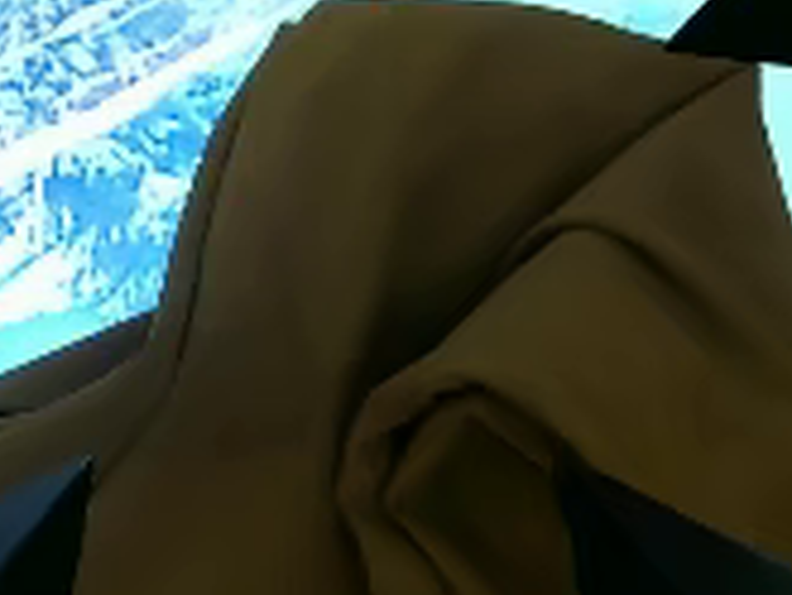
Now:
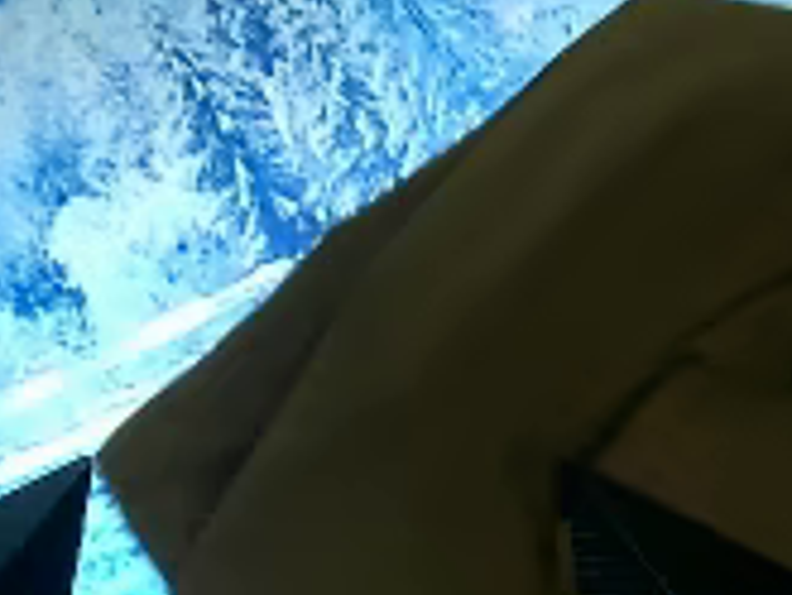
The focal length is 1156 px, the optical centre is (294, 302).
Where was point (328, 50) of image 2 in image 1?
out of view
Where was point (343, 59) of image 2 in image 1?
out of view
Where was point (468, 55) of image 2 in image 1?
out of view
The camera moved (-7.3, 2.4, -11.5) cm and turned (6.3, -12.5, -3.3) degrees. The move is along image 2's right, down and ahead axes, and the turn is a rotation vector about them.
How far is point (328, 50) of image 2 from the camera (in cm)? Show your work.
Same point in image 1: out of view, so can't triangulate
Estimated depth ≈ 52.8 cm
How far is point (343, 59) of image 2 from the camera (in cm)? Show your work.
Same point in image 1: out of view, so can't triangulate
Estimated depth ≈ 52.5 cm
